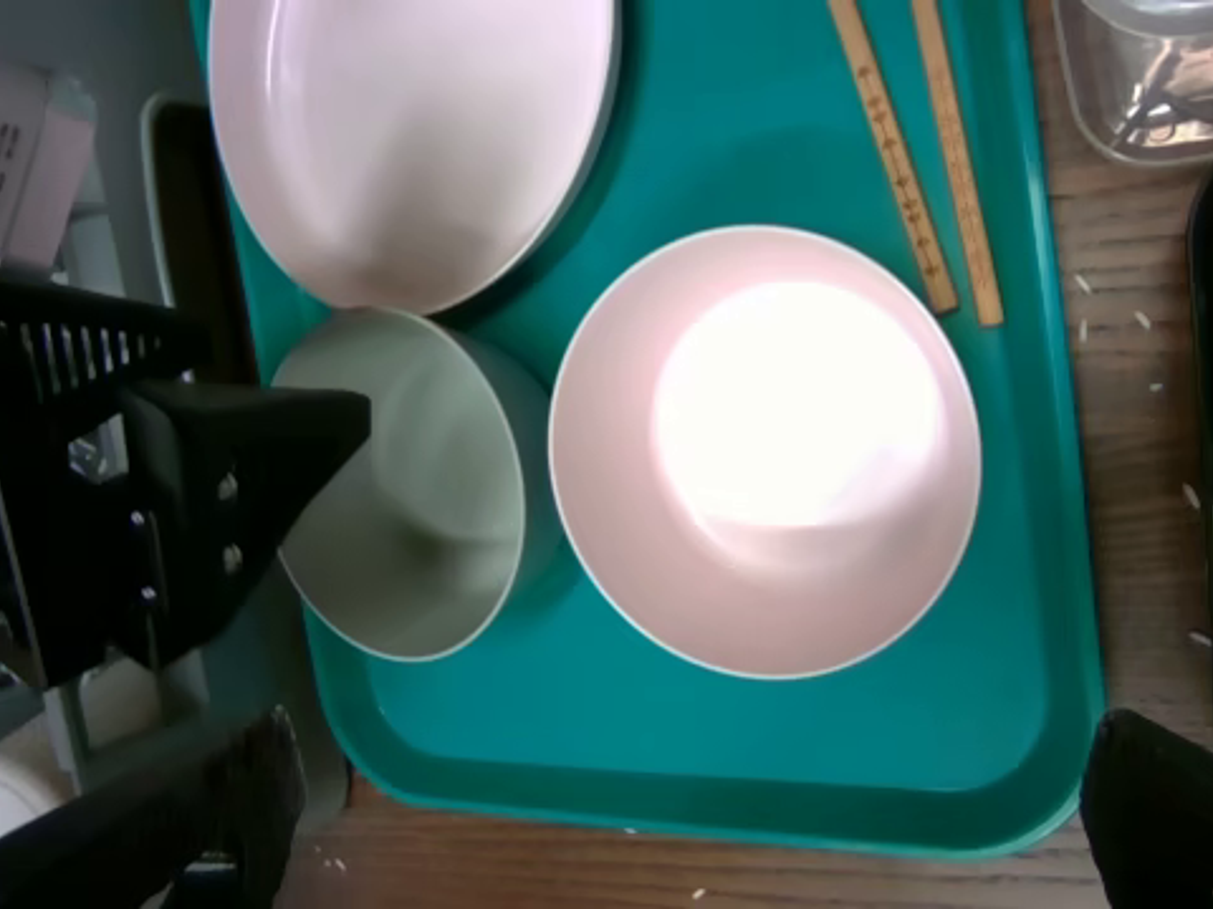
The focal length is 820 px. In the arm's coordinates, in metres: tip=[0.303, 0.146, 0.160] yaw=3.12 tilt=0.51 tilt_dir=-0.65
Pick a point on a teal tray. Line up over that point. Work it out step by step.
Teal tray: pixel (911, 756)
Where the gripper would land: (913, 503)
Offset right in the image ≈ 0.001 m
Offset up in the image ≈ -0.082 m
Image right, in the arm's axes = (cos(yaw), sin(yaw)) = (cos(3.12), sin(3.12)) = (-1.000, 0.022)
Image up, in the arm's axes = (-sin(yaw), cos(yaw)) = (-0.022, -1.000)
Move = offset right × image right + offset up × image up = 0.001 × (-1.000, 0.022) + (-0.082) × (-0.022, -1.000) = (0.001, 0.082) m
New position = tip + move = (0.303, 0.146) + (0.001, 0.082) = (0.304, 0.228) m
Distance to move = √(0.001² + 0.082²) = 0.082 m
Lined up to begin with (within 0.02 m)? 0.082 ≥ 0.02, so no
